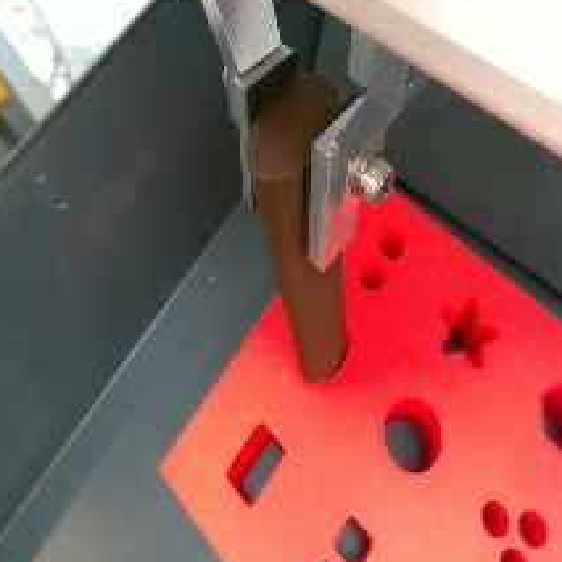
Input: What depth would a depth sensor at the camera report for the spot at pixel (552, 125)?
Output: 6.5 cm.
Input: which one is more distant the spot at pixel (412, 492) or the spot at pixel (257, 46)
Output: The spot at pixel (412, 492).
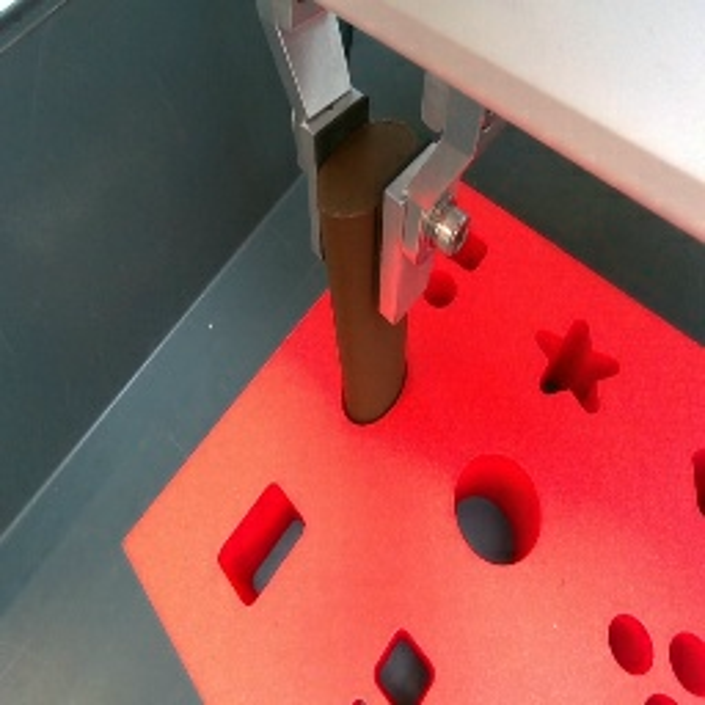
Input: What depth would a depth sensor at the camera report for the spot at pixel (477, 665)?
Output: 15.7 cm.
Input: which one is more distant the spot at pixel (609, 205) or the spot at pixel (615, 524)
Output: The spot at pixel (609, 205).
